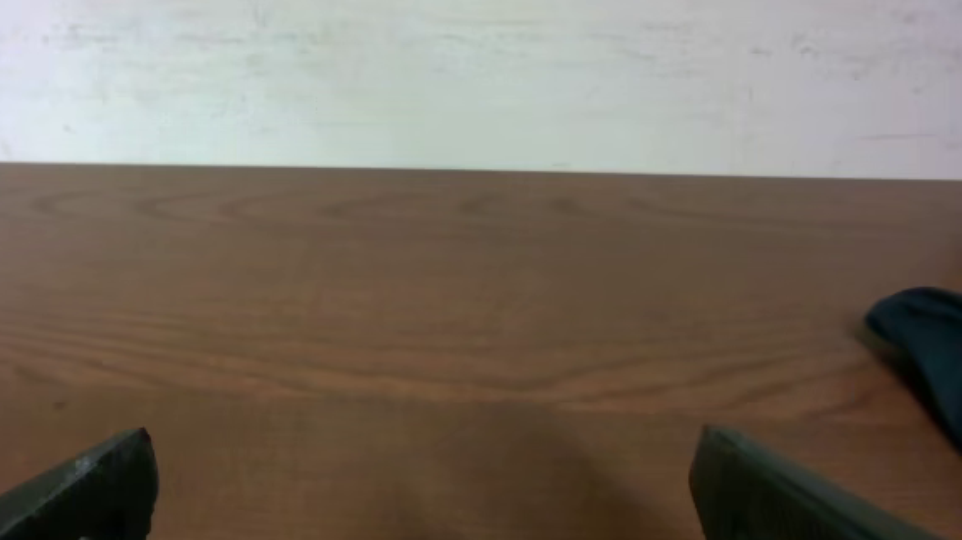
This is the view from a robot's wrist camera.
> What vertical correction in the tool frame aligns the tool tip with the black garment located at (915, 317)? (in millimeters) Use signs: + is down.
90
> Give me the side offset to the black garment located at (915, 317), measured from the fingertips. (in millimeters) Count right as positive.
301
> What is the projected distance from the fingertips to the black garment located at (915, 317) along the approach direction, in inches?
9
